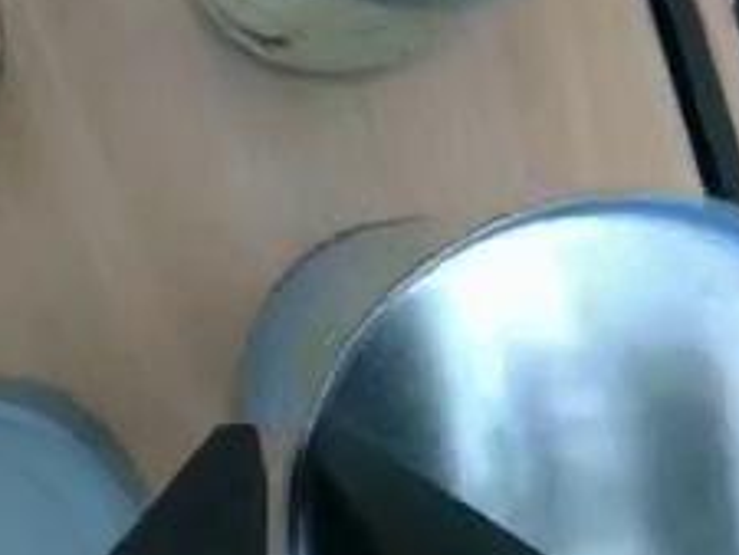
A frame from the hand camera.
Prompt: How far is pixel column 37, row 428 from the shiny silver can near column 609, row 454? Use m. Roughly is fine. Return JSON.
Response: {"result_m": 0.10}

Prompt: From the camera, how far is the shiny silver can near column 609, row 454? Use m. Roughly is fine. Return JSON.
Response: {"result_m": 0.11}

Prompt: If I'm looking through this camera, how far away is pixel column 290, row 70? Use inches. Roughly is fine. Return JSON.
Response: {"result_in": 8}

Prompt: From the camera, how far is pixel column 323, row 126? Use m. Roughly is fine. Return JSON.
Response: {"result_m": 0.20}

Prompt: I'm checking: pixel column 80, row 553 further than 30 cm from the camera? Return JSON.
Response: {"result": false}

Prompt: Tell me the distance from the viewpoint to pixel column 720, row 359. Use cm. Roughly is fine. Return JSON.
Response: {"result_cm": 11}

